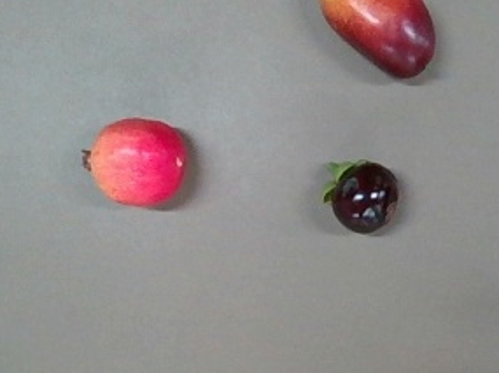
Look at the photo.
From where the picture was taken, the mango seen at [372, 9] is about 54.4 cm away.
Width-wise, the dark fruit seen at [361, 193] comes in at 6.0 cm.
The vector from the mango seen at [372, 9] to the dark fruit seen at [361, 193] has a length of 14.7 cm.
